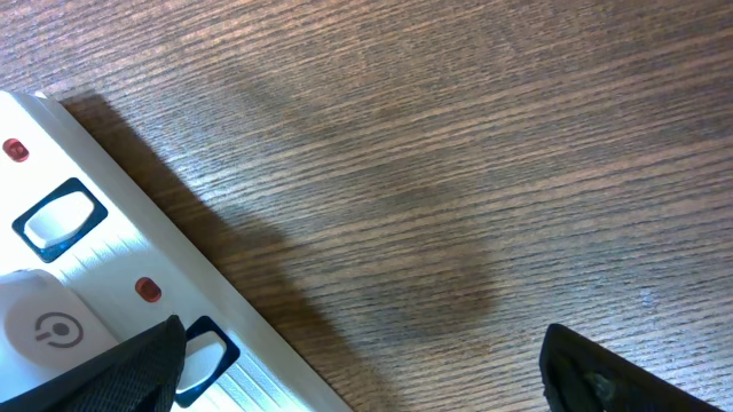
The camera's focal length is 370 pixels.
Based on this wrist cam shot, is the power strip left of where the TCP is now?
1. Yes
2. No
1

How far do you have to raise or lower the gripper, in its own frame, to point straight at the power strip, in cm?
up: 1.9 cm

